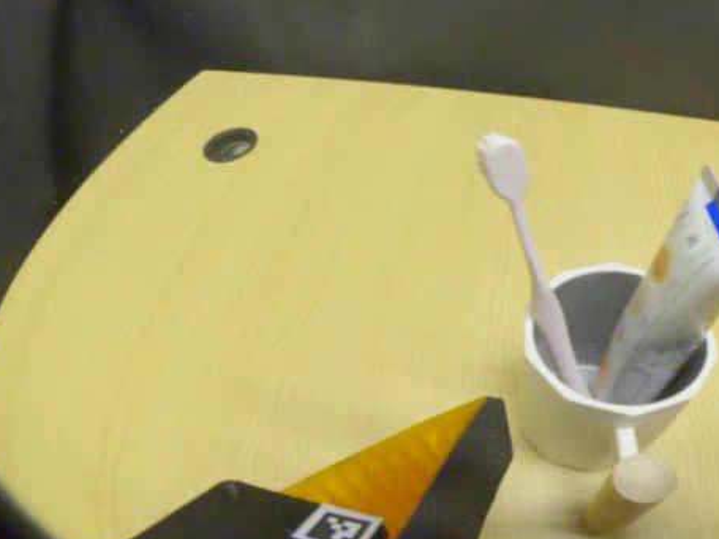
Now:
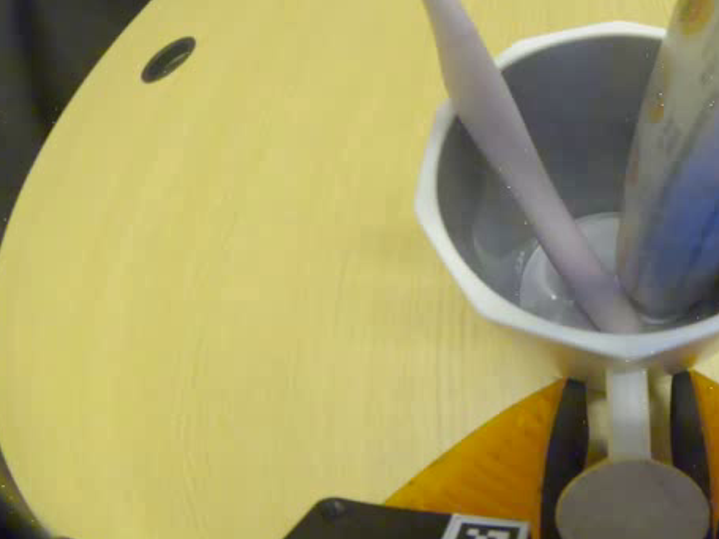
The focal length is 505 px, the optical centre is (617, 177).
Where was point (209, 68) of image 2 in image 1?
[273, 167]
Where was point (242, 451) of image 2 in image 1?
[312, 469]
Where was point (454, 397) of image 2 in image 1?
hidden
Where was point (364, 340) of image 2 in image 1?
[425, 401]
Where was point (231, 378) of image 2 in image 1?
[307, 416]
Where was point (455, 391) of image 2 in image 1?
hidden
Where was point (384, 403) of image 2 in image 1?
hidden
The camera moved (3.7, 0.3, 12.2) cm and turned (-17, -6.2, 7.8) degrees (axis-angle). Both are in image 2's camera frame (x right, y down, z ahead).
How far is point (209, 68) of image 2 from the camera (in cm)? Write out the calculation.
In image 1: (273, 167)
Lens distortion: too large to triangulate
Depth by eye ≈ 29.2 cm
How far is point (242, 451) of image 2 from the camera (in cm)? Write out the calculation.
In image 1: (312, 469)
Lens distortion: too large to triangulate
Depth by eye ≈ 13.9 cm
